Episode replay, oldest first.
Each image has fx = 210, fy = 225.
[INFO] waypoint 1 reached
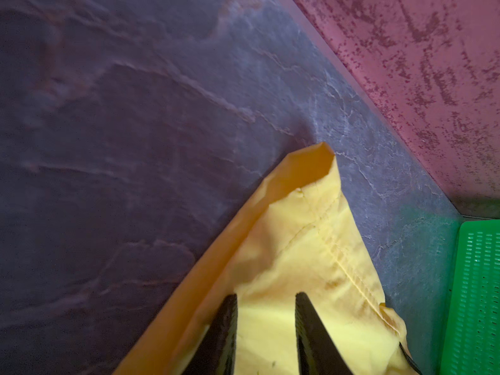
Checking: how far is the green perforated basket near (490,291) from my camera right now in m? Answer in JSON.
{"value_m": 0.337}

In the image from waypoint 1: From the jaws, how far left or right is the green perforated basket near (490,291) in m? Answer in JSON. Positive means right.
{"right_m": 0.358}

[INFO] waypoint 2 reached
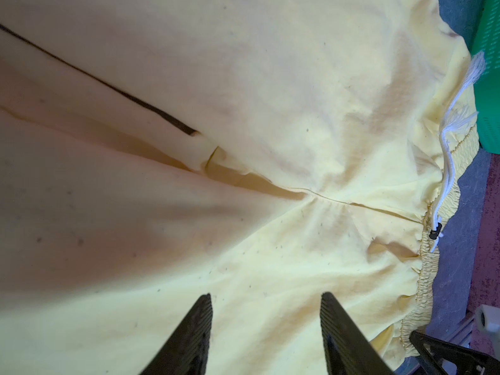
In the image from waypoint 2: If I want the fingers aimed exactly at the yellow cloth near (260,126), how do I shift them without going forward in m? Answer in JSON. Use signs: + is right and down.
{"right_m": -0.002, "down_m": -0.056}

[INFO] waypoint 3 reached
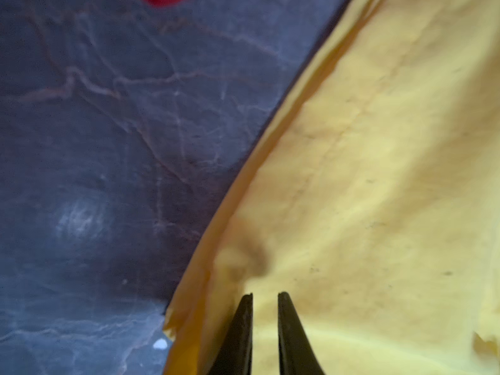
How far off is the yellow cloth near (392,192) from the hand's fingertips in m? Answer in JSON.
{"value_m": 0.076}

